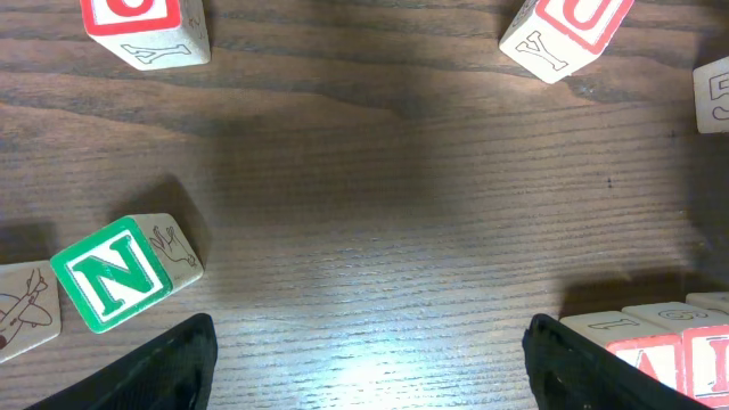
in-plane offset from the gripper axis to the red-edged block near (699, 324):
5.1 inches right; 1.2 inches down
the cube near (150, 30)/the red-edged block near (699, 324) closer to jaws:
cube
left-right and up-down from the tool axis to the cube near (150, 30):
2.7 inches left; 2.8 inches up
